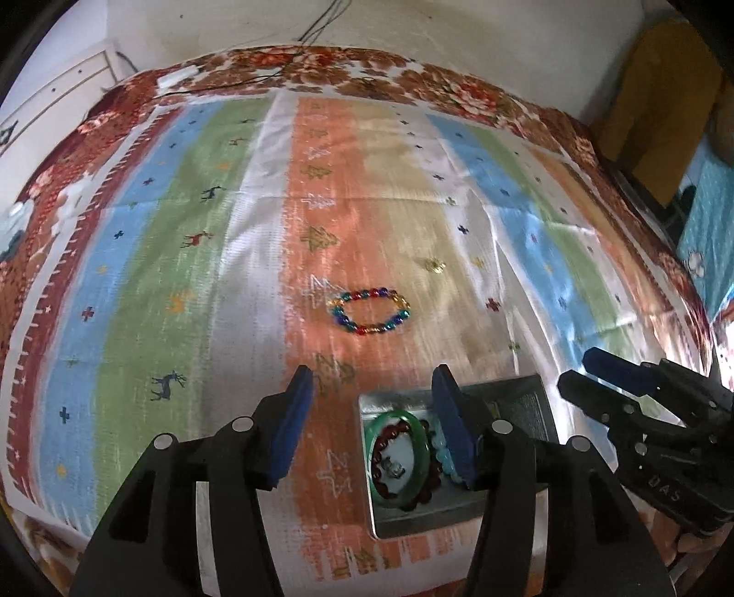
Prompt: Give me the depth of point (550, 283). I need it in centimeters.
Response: 34.2 cm.

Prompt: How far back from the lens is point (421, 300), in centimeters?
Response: 28.0 cm.

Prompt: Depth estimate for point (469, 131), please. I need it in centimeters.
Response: 59.1 cm.

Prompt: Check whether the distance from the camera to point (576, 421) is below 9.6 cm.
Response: Nope.

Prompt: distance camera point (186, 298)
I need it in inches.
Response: 8.7 in.

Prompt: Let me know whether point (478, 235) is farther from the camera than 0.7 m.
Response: Nope.

